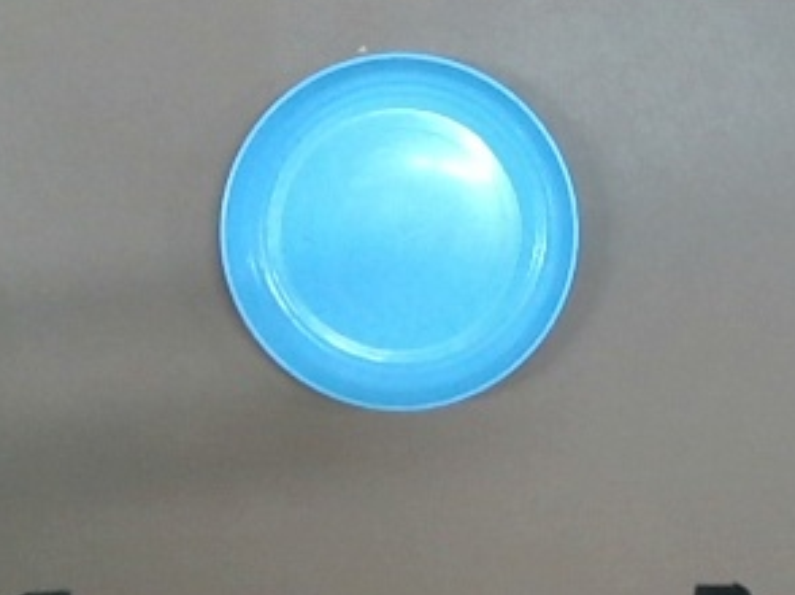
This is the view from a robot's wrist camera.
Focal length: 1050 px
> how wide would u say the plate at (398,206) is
About 196 mm.
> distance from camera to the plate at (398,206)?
Close to 590 mm.
